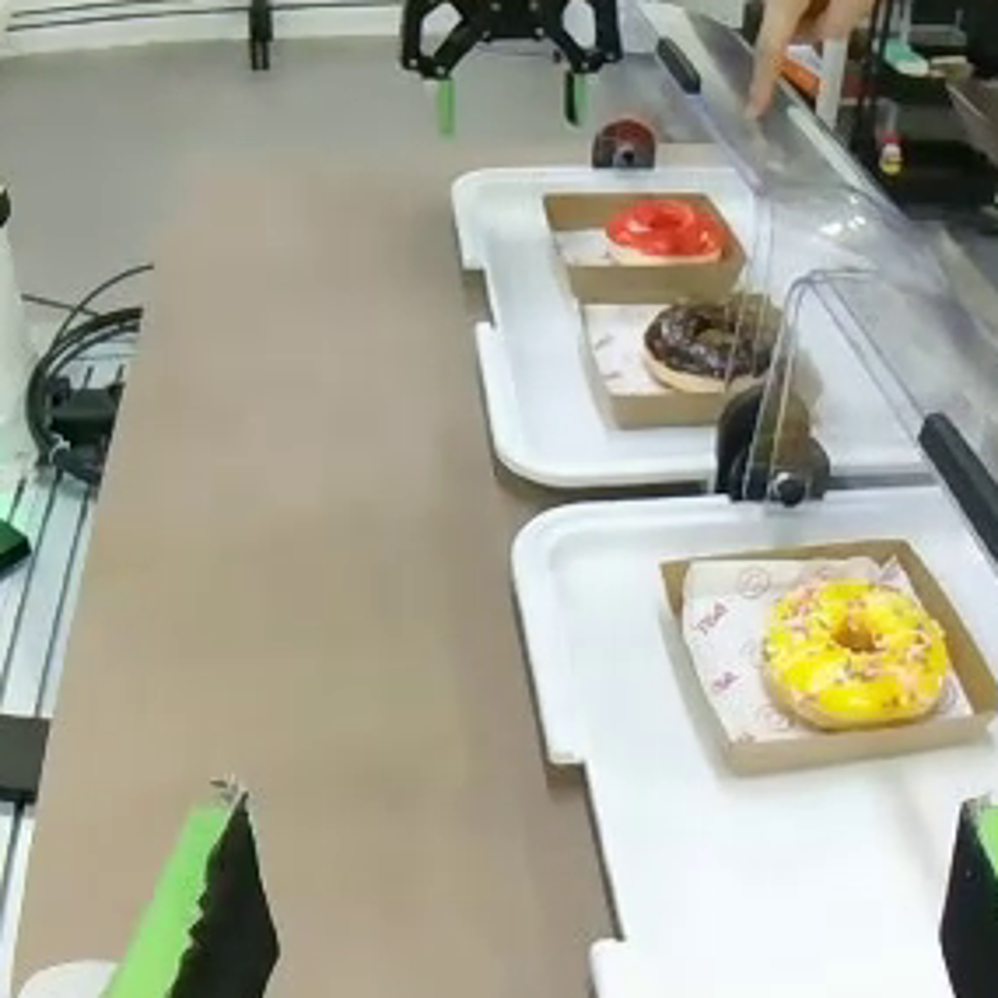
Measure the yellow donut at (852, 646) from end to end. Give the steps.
Actual size: about 9.1 cm
Edge pixels: (765, 656), (947, 656)
Size in the image = 947 - 765 = 182 px
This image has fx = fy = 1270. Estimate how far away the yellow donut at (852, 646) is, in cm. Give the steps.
Depth = focal length * actual size / size in the image = 1270 * 9.1 / 182 = 63.5 cm
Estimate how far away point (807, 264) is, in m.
0.630
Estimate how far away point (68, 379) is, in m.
1.055
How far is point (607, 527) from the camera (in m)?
0.692
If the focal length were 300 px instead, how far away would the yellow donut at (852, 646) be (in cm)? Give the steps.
Depth = focal length * actual size / size in the image = 300 * 9.1 / 182 = 15.0 cm
